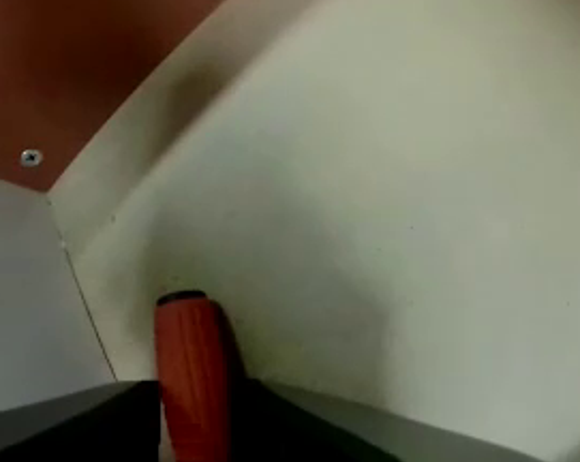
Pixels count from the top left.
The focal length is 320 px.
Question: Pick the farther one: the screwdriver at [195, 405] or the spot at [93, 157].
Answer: spot at [93, 157]

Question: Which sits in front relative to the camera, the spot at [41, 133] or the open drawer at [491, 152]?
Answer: open drawer at [491, 152]

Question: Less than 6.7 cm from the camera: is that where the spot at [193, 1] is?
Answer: no

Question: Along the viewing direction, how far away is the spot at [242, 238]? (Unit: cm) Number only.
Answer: 12.2

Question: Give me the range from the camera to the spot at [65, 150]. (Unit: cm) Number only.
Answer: 14.4

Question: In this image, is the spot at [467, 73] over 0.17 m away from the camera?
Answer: no

